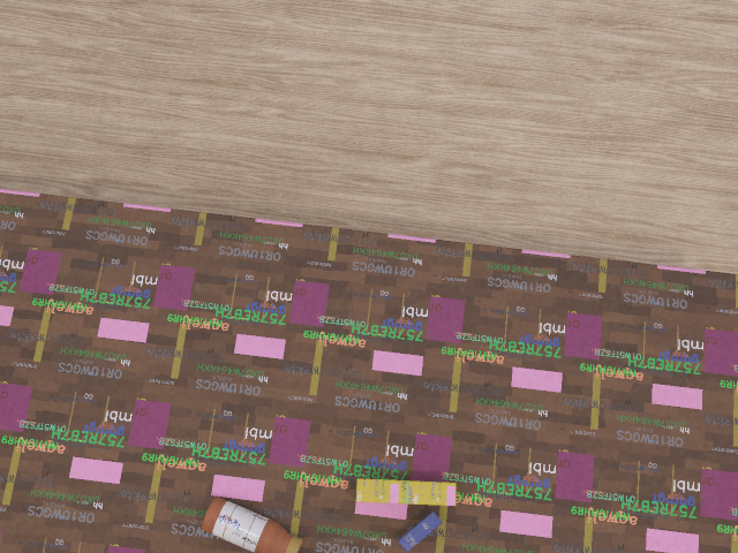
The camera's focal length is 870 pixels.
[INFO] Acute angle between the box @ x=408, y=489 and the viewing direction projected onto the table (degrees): 88
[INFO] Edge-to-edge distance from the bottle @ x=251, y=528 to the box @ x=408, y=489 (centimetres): 8
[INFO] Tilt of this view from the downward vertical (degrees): 14
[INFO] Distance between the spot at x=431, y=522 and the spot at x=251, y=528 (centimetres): 22
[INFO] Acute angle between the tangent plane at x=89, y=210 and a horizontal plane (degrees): 0
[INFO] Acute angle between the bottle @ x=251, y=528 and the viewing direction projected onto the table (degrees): 68
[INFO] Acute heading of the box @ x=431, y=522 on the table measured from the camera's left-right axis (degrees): 38
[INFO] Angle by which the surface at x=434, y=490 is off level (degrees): 0
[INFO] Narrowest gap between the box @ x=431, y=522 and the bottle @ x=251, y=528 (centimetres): 12
